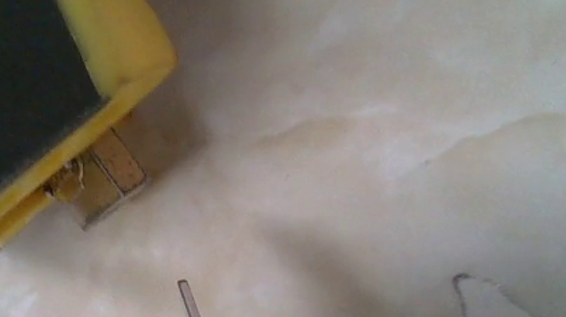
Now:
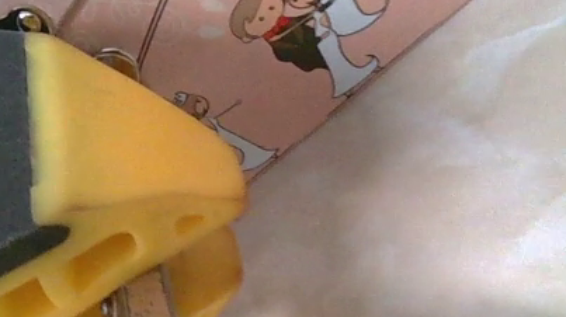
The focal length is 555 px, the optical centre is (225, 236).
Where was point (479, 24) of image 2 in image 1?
out of view
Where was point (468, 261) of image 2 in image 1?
[279, 54]
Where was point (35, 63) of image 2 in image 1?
moved
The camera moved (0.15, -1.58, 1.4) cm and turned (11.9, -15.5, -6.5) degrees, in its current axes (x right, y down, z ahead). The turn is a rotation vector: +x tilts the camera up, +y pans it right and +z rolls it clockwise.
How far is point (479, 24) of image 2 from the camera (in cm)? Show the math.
In image 1: out of view, so can't triangulate
Depth by eye: about 11.9 cm
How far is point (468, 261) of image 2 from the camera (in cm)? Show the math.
In image 1: (279, 54)
Lens distortion: small
Corrected for the turn = (279, 54) rotated by (-11.9, 15.5, 6.5) degrees = (447, 184)
Parallax in y = 184 - 261 = -77 px
Pixels from centre = 184 - 236 = -52 px
Depth = (focal length * move down - pixels from centre * move ahead) / parallax = (555 * (-1.58) - (-52) * 1.4) / (-77) = (-876.9 - (-72.8)) / (-77) = -804.1 / (-77) = 10.4 cm
